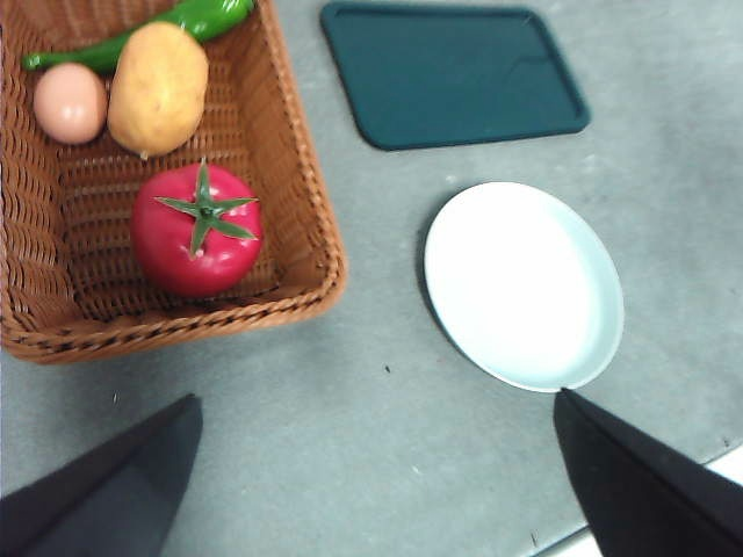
how far left right up down to get on the green pepper
1) left 5 inches, down 4 inches 2) left 5 inches, up 4 inches 3) right 5 inches, up 4 inches 4) right 5 inches, down 4 inches
Answer: 2
The gripper must shift which way to line up with the tomato, left or right?
1) right 2) left
Answer: 2
What is the lateral distance, with direction, from the gripper tips to the wicker basket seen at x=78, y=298?
1) left 8 inches 2) right 8 inches
Answer: 1
Suppose you drive the end effector forward by 20 inches. Would you still come up short of the wicker basket?
1) Yes 2) No
Answer: 2
Distance of the green pepper from the lens?
1) 28 inches 2) 52 inches 3) 15 inches 4) 8 inches
Answer: 3
